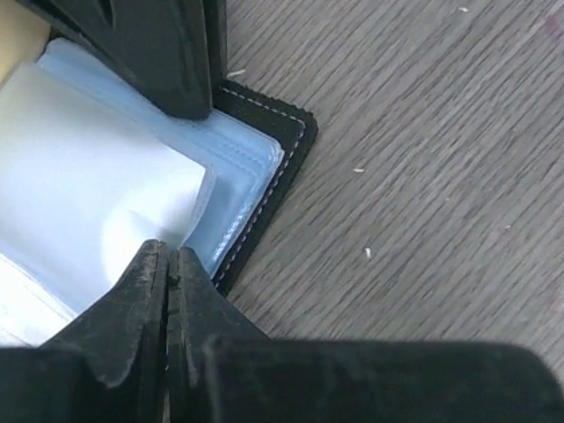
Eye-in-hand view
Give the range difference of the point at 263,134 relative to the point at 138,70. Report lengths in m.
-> 0.024 meters
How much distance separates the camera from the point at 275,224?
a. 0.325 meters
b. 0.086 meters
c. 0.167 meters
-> c.
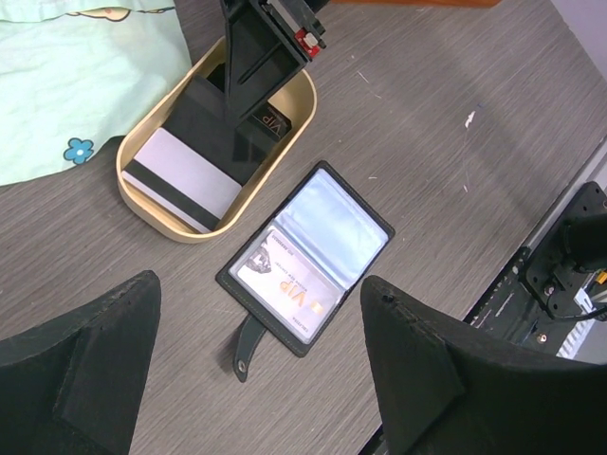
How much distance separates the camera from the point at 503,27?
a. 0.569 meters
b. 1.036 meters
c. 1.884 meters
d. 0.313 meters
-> a.
